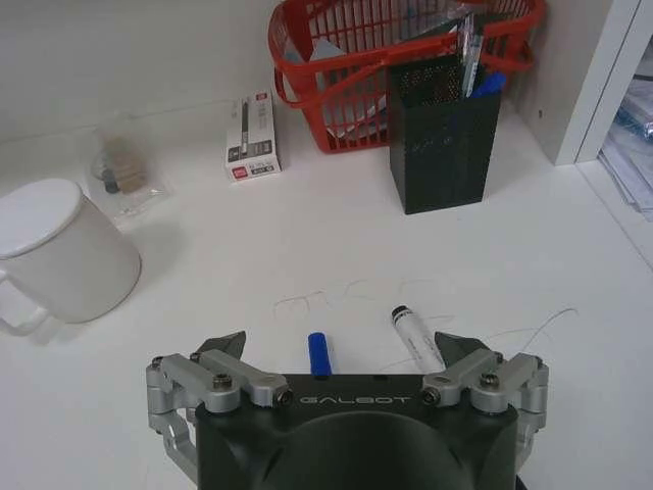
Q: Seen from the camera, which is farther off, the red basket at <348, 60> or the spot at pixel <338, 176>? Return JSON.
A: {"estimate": "spot at pixel <338, 176>"}
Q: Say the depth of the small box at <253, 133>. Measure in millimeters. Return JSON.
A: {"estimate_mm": 459}
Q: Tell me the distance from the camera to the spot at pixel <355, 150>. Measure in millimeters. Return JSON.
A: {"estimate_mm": 443}
